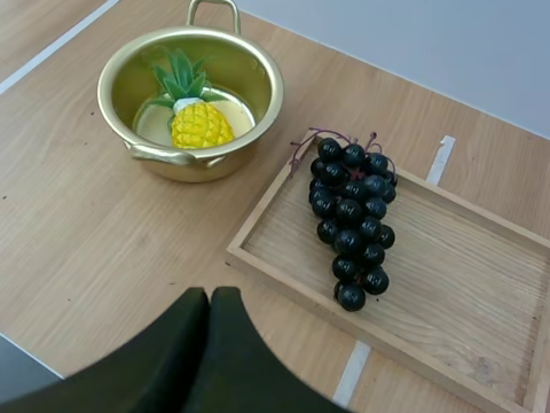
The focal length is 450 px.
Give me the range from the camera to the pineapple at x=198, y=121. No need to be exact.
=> 389 millimetres.
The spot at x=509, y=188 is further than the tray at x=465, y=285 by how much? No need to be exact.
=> 68 millimetres.
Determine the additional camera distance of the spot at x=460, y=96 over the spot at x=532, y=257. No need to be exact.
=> 103 millimetres.
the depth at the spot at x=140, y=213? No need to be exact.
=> 402 millimetres.
